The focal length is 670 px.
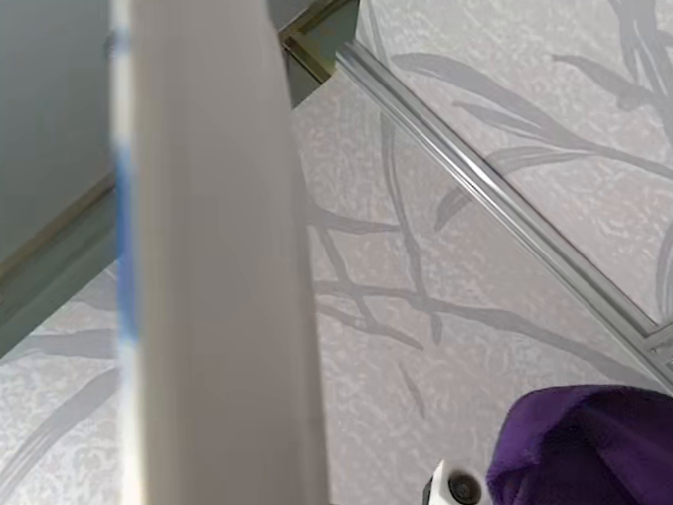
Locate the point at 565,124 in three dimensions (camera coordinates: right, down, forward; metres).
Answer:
(0.247, -0.126, 0.763)

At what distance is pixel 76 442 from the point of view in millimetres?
779

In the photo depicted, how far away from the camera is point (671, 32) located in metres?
0.607

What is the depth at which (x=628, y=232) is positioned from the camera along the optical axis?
784mm

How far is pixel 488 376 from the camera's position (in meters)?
0.843

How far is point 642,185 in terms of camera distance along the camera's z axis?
28.71 inches

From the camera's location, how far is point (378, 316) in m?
0.862

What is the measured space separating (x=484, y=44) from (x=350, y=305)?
327 mm

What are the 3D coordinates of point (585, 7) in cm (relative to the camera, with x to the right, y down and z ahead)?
(22.7, -20.7, 65.6)

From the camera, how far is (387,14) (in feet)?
2.871

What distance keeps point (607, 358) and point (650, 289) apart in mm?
98

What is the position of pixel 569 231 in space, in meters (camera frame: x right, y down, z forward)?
(0.288, -0.021, 0.862)

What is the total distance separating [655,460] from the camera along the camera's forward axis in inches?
10.92

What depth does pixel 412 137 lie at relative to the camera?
0.952 metres
